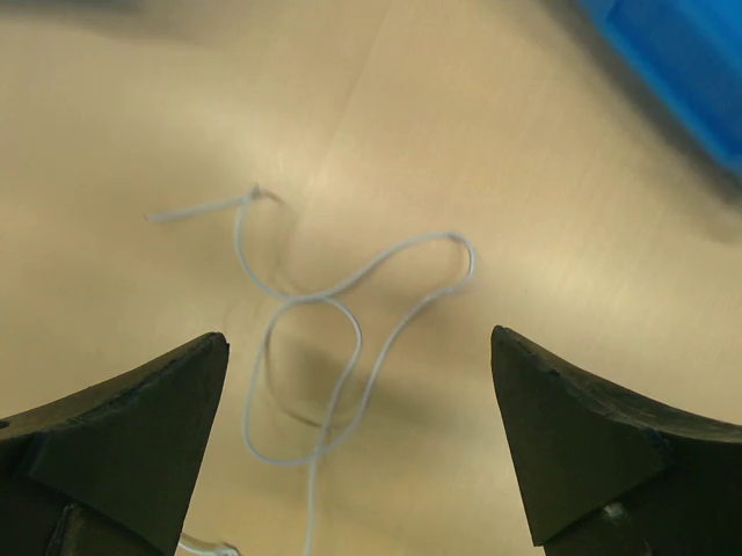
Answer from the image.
Question: What's the distance from the claw tips to the blue bin @ [681, 43]? Round it.
Answer: approximately 14cm

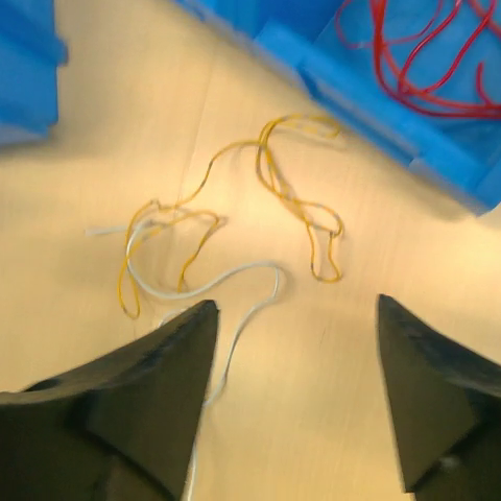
Question: What's the distance from the claw tips to the blue bin @ [20, 52]? Round it.
Answer: approximately 25cm

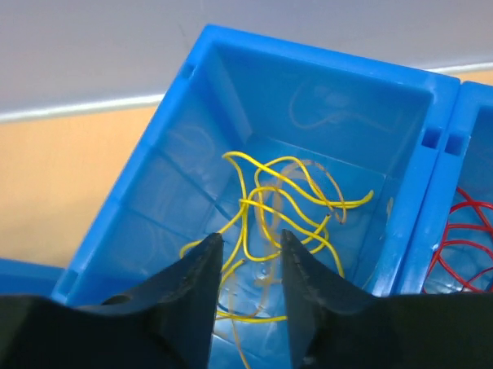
Question: What's the distance from the claw tips to the blue bin @ [478, 160]? Round it.
Answer: approximately 15cm

